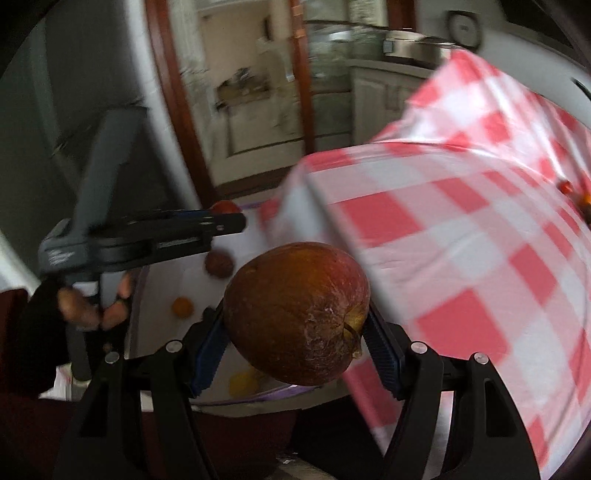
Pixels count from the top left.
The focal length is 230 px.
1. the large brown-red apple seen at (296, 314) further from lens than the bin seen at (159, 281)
No
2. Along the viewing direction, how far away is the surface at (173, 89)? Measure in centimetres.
It's 87.5 cm away.
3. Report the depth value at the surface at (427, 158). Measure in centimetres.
The camera is 24.2 cm from the surface at (427, 158).
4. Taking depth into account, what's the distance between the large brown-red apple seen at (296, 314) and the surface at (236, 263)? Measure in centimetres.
Looks like 39.0 cm.
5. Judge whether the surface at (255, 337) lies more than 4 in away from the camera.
No
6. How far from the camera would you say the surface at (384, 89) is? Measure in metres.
Maybe 0.817 m.
